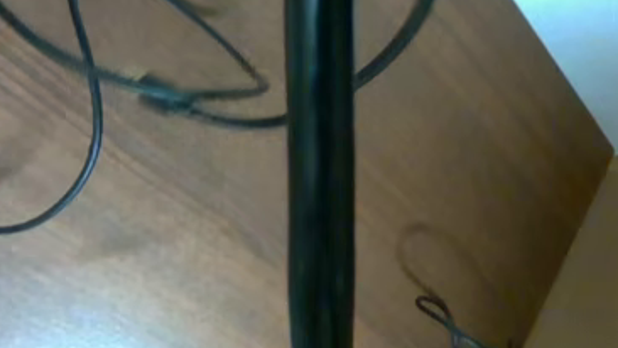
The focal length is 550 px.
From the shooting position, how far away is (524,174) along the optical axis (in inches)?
27.93

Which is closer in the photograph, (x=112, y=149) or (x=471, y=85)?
(x=112, y=149)

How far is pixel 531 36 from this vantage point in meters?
0.691

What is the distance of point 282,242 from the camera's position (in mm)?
524

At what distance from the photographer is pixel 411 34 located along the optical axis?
0.578 m

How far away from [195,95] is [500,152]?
0.401 m

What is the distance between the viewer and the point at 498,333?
0.711 meters

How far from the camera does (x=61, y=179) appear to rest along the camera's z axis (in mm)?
418

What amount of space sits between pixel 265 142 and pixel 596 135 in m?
0.549

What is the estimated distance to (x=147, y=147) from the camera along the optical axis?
1.474 feet

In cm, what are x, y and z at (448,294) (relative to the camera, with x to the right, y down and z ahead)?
(16.8, 14.5, 65.2)

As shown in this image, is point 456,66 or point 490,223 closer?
point 456,66

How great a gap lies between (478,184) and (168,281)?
15.34 inches

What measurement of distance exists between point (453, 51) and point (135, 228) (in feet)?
1.297

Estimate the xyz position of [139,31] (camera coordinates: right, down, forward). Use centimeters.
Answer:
(-13.3, -11.2, 43.7)

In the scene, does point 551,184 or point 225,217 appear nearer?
point 225,217

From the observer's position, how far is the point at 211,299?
1.611ft

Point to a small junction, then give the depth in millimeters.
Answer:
(161,92), 451 millimeters
